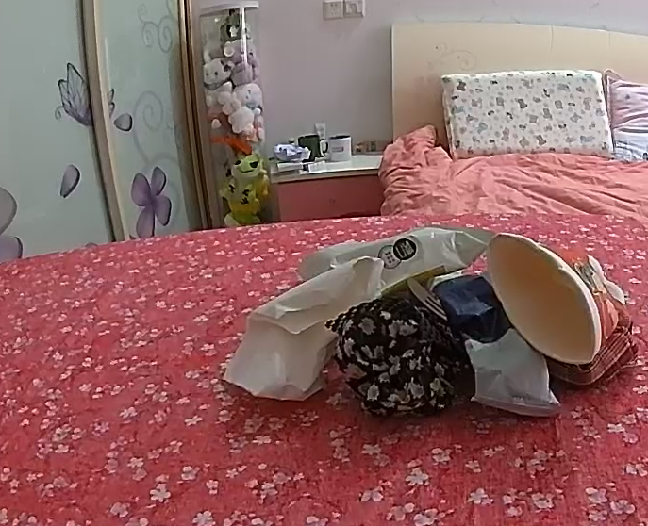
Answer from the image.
What's the z-distance of the surface at (486, 468) from the camera, in meters? Tell me briefly.

0.285 m or so.

Need the farther of the surface at (281, 171) and the surface at (619, 280) from the camera. Tell me briefly.

The surface at (281, 171) is more distant.

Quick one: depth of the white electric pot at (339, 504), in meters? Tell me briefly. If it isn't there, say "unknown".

unknown

Give a pixel on a white plastic bag, and its distance along the optical axis in meters. If it isn't there, say "unknown".

(293, 332), 0.359 m

Estimate, in the real 3D scene, the distance from the pale crumpled wrapper at (515, 374) to the surface at (584, 177). Report lengths in meters. Tell me briefly. If it isn't there, say "unknown".

Best guess: 1.776 m.

Would you say the instant-noodle cup or the surface at (32, 246) is farther from the camera? Tell me briefly. If it isn't there, say "unknown".

The surface at (32, 246) is more distant.

